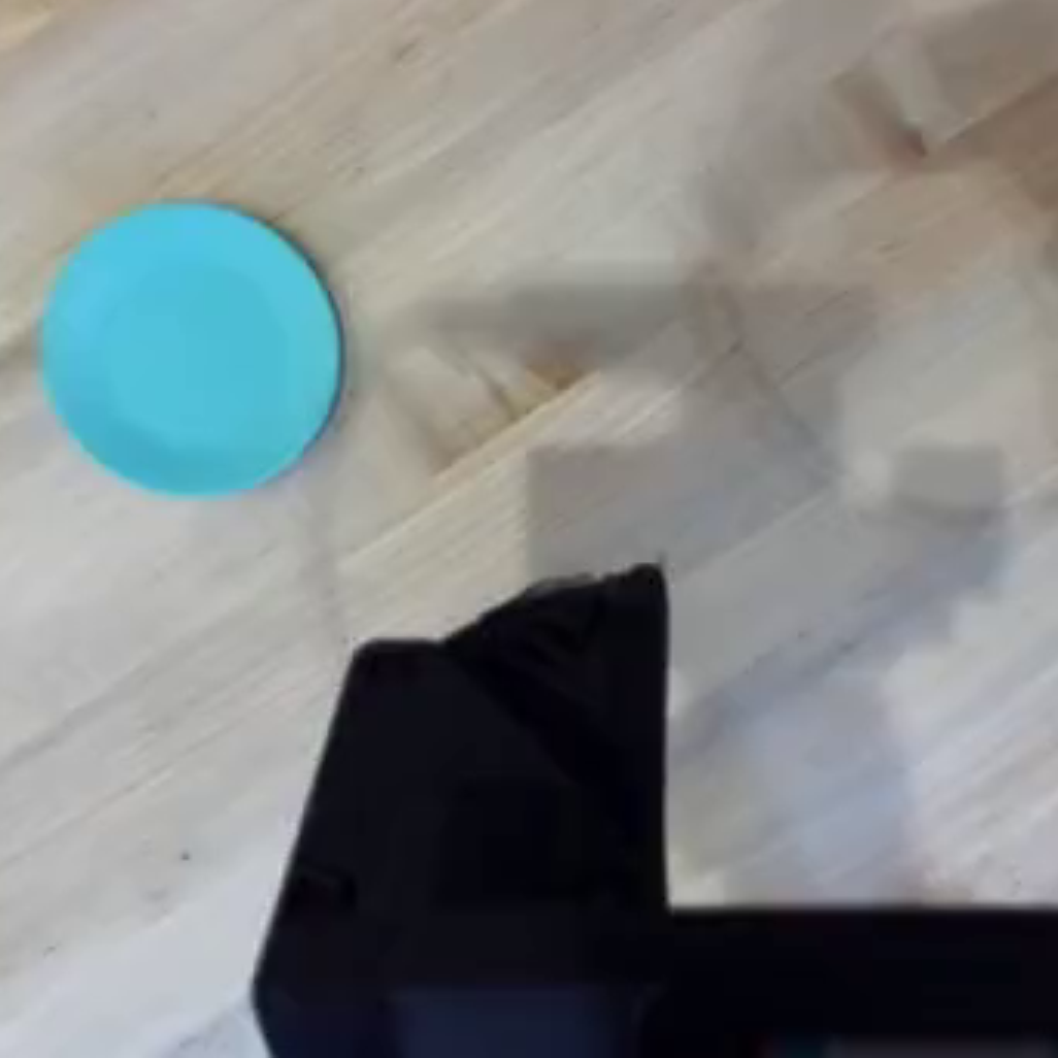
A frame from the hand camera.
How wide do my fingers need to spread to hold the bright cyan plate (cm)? 12.0
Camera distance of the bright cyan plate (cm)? 44.7
